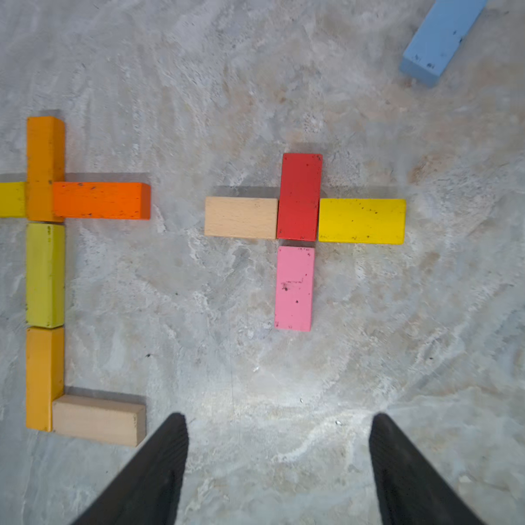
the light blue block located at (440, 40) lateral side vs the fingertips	right
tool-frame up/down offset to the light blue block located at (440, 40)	up: 12.5 cm
